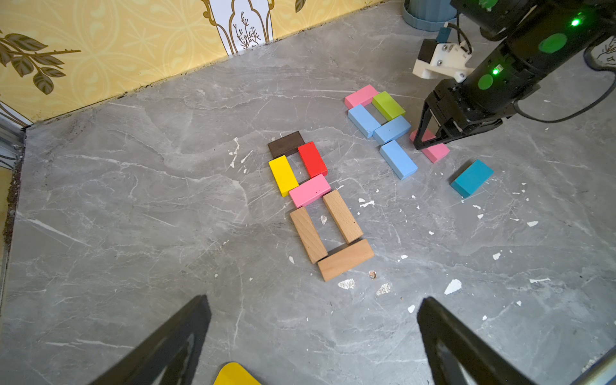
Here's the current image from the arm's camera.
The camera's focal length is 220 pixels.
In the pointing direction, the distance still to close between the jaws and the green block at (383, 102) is 14.0 inches.
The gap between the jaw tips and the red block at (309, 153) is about 11.1 inches.
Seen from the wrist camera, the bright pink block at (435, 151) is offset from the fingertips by 8.0 inches right.
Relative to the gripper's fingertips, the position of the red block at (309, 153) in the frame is higher.
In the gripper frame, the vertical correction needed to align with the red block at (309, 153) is 1.1 inches down.
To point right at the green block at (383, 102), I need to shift 5.4 inches right and 1.5 inches up.
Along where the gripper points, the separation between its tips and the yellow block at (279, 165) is 10.5 inches.
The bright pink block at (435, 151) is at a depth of 13.7 inches.
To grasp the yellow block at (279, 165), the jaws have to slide left.
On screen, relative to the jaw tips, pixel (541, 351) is lower.
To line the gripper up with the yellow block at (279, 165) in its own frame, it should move 2.0 inches left and 1.7 inches down.
